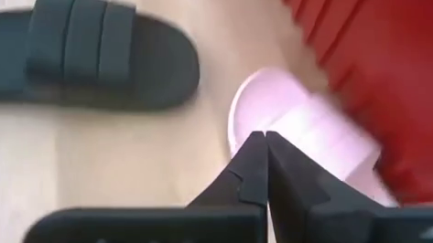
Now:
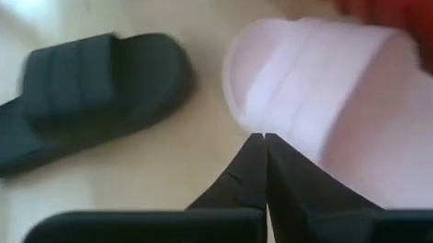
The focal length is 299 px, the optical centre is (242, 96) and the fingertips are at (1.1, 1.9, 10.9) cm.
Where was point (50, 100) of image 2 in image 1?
[62, 54]
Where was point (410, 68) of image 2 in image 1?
[369, 167]
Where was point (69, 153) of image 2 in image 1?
[35, 102]
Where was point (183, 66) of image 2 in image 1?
[196, 76]
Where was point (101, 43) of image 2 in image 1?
[126, 17]
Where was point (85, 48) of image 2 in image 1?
[109, 15]
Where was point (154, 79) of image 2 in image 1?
[165, 76]
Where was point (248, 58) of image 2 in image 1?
[257, 101]
